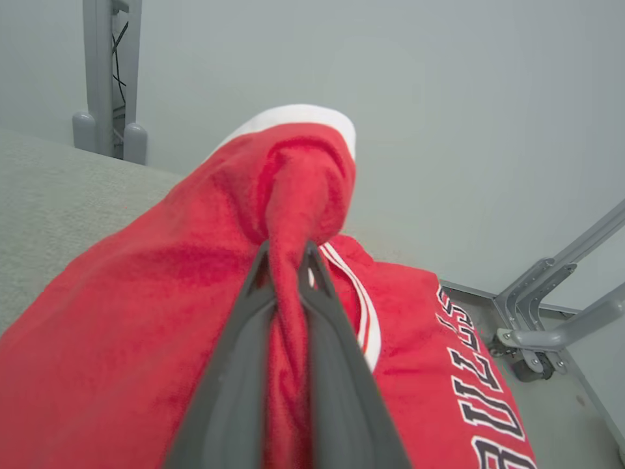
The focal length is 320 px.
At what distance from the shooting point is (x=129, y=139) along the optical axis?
0.56 m

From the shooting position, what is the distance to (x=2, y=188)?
0.625 ft

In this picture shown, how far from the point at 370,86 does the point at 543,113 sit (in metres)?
0.32

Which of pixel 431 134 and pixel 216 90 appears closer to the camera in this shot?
pixel 216 90

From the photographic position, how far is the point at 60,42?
444 millimetres

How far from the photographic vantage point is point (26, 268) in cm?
15.9

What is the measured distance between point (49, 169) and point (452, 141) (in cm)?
60.3

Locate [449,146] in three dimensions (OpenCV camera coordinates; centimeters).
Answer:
(25.5, -16.5, 60.6)

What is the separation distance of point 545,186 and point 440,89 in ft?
1.11

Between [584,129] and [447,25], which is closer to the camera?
[447,25]

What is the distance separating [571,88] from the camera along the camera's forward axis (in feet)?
1.78

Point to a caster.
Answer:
(527,371)

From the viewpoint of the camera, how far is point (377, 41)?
19.01 inches

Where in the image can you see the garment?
(151, 306)

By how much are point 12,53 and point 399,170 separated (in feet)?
2.23

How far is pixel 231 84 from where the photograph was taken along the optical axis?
1.679ft

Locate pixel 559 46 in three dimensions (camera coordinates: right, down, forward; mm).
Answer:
(386, -293, 500)

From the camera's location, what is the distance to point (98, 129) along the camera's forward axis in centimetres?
54.8
